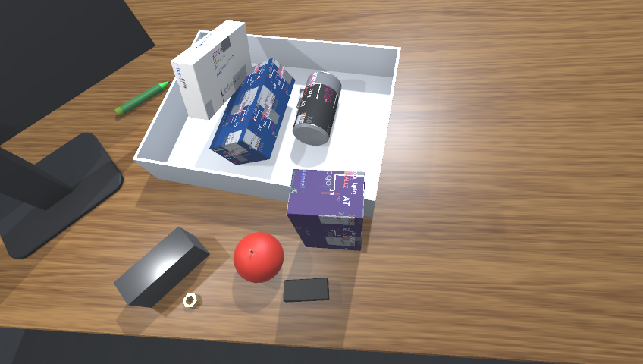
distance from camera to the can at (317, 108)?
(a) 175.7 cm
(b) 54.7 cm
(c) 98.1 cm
b
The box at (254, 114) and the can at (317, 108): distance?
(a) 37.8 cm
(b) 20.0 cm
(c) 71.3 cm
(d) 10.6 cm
d
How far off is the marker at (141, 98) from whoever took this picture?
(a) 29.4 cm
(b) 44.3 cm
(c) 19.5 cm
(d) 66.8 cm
d
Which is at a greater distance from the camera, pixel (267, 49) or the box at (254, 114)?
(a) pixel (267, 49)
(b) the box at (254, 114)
a
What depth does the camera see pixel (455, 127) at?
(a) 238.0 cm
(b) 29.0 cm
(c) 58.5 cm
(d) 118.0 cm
c
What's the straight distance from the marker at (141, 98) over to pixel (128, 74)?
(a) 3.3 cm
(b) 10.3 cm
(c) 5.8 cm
b
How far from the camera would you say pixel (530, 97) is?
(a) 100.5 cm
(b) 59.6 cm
b
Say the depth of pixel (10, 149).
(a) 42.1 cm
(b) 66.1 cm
b
